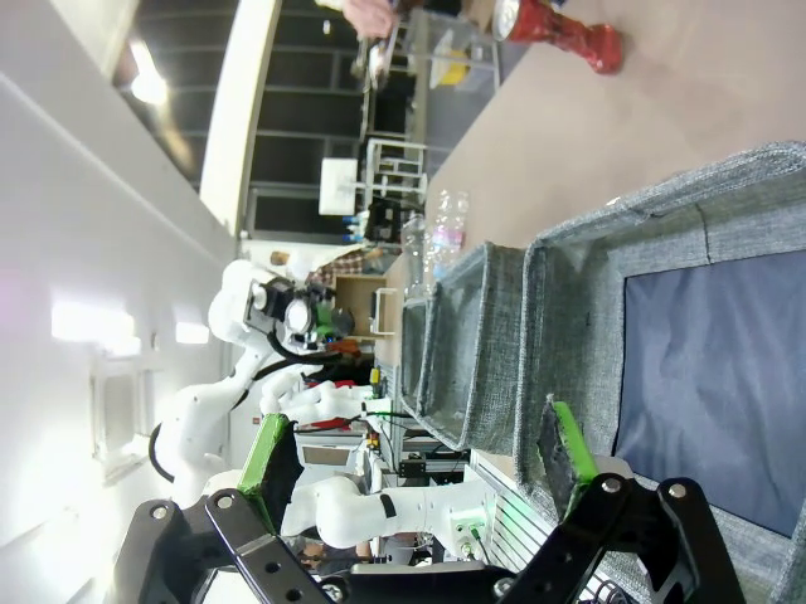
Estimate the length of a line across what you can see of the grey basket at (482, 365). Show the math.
Physical span ≈ 21.4 cm
Edge pixels: (462, 448), (480, 246)
Apparent span = √((480 − 462)² + (448 − 246)²) = 203 px
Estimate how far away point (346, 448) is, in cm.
295.2
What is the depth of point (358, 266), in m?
5.163
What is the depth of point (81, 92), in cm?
190.3
